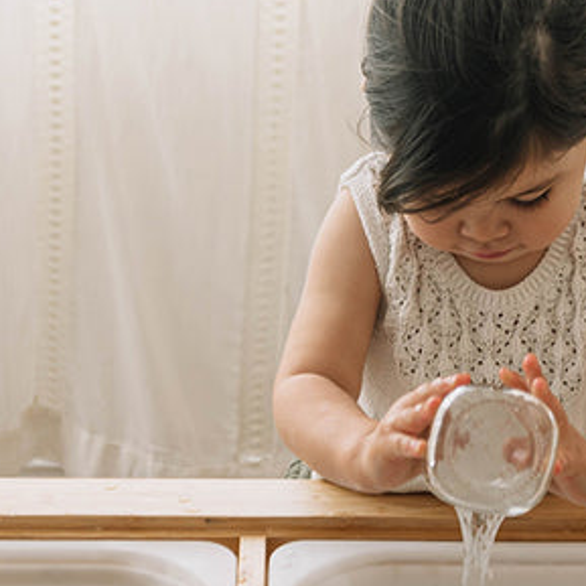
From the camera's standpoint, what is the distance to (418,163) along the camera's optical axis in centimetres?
121

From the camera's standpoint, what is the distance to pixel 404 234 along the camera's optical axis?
1.51 m

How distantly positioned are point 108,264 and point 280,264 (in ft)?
0.74

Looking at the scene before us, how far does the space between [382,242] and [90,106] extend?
0.70 meters

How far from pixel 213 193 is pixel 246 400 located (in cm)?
30

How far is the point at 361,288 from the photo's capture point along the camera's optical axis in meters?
1.52

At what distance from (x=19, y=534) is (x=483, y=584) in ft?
1.18

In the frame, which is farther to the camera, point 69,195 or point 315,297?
point 69,195

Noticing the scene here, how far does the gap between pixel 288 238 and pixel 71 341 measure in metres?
0.33

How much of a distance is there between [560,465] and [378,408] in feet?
1.36

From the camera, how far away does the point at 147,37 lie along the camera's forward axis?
2.06 metres

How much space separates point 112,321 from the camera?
220cm

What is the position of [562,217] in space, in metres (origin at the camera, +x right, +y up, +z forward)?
(0.21, 0.06, 1.33)

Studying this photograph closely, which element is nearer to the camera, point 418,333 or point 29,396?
point 418,333

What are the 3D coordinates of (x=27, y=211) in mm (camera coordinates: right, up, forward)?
(-342, 104, 2133)

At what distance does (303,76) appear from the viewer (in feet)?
6.86

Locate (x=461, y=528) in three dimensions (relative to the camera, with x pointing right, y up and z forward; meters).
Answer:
(0.13, -0.18, 1.23)

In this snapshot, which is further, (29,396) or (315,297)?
(29,396)

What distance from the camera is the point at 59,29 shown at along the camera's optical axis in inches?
80.9

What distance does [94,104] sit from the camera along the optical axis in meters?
2.09

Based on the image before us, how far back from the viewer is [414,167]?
121cm
